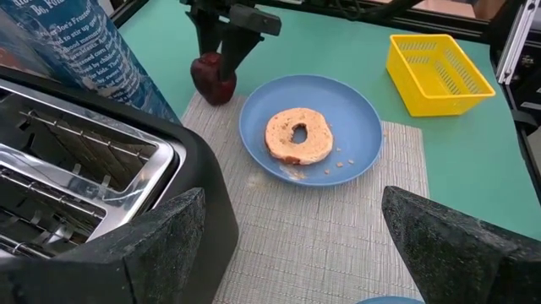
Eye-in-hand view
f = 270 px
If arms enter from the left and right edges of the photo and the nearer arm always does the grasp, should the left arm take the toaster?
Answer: yes
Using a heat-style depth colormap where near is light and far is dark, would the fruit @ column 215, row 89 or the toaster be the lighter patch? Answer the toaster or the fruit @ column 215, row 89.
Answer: the toaster
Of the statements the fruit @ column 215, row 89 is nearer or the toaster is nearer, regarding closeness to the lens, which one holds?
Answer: the toaster is nearer
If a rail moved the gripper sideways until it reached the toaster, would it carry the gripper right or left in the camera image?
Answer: left
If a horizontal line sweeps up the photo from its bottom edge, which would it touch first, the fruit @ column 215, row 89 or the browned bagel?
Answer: the browned bagel
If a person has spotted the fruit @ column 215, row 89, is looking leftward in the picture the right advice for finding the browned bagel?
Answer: no
